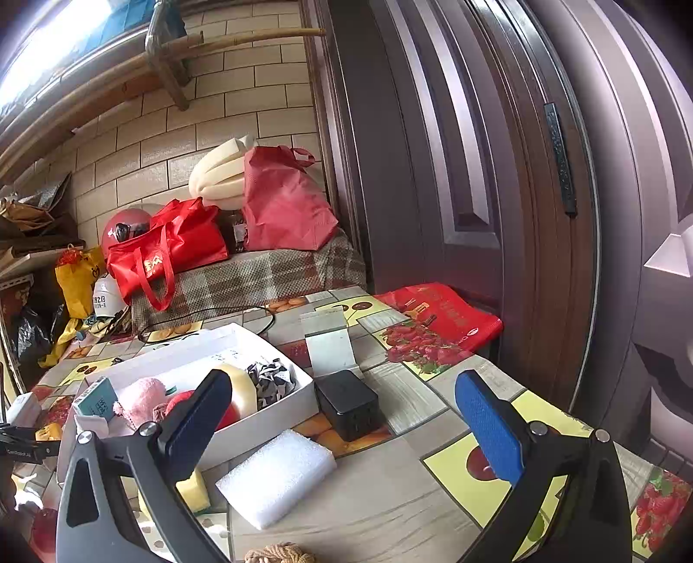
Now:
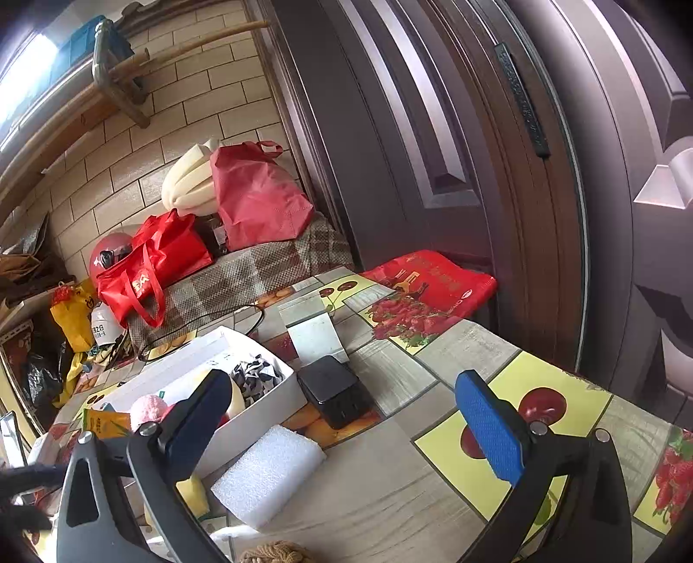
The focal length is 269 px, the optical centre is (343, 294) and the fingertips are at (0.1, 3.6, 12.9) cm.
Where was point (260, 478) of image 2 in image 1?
[268, 479]
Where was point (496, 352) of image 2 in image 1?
[503, 388]
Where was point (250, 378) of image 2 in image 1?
[264, 380]
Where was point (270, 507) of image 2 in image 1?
[278, 508]
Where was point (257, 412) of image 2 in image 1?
[270, 415]
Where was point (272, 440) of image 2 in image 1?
[284, 443]
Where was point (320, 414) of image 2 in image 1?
[332, 425]
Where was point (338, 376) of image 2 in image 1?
[355, 391]
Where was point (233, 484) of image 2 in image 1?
[240, 482]
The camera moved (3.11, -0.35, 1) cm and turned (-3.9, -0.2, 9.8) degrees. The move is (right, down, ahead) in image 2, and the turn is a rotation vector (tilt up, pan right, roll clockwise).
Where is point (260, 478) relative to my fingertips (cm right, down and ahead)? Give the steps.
Match in image 1: (268, 479)
Lens distortion: too large to triangulate
Estimated depth: about 15.2 cm
Right of the camera: about -6.0 cm
Down from the camera: about 13.2 cm
From the fingertips = (right, down, depth) - fingertips = (-6.0, 13.2, 15.2) - (0.1, 3.6, 12.9) = (-6.1, 9.6, 2.3) cm
Would closing now pinch that exact spot? no
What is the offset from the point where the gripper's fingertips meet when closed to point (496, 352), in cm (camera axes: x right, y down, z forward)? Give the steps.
Match in image 1: (503, 388)
Lens distortion: too large to triangulate
Estimated depth: about 21.0 cm
Right of the camera: about 13.8 cm
Down from the camera: about 5.3 cm
From the fingertips = (right, down, depth) - fingertips = (13.8, 5.3, 21.0) - (0.1, 3.6, 12.9) = (13.7, 1.7, 8.1) cm
Would closing now pinch that exact spot? no
